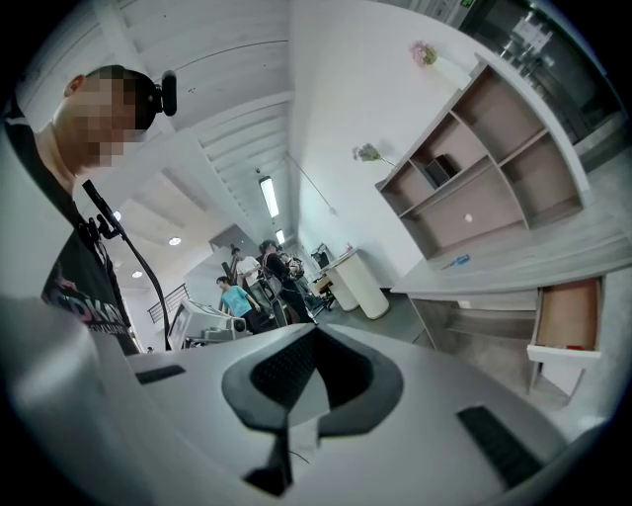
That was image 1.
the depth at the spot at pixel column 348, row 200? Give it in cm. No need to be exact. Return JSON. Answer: {"result_cm": 141}
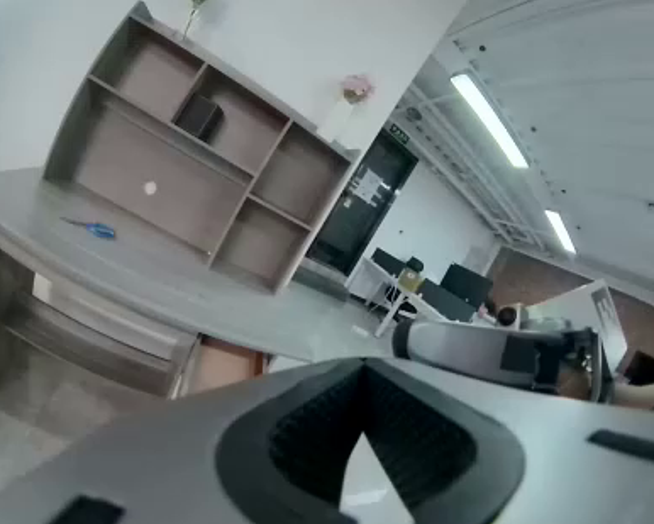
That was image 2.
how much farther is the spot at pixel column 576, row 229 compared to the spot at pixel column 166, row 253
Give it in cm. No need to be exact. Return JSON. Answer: {"result_cm": 205}
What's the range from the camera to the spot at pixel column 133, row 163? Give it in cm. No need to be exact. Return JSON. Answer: {"result_cm": 67}
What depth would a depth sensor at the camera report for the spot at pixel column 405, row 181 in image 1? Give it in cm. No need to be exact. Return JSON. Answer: {"result_cm": 75}
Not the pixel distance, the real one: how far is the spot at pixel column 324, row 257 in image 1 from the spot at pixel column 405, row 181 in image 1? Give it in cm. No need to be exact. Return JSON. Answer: {"result_cm": 210}
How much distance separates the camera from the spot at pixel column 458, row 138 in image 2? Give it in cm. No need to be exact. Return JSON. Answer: {"result_cm": 252}
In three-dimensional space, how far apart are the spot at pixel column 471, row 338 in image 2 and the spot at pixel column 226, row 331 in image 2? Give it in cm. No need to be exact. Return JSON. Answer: {"result_cm": 52}
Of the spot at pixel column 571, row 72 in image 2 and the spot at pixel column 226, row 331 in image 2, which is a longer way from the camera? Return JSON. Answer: {"result": "spot at pixel column 571, row 72 in image 2"}
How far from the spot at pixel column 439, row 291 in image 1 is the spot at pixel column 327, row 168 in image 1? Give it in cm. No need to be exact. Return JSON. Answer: {"result_cm": 141}
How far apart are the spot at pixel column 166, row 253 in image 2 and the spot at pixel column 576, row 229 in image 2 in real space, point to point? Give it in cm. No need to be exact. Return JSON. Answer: {"result_cm": 459}
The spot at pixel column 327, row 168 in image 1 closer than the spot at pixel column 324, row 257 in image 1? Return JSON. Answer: {"result": true}
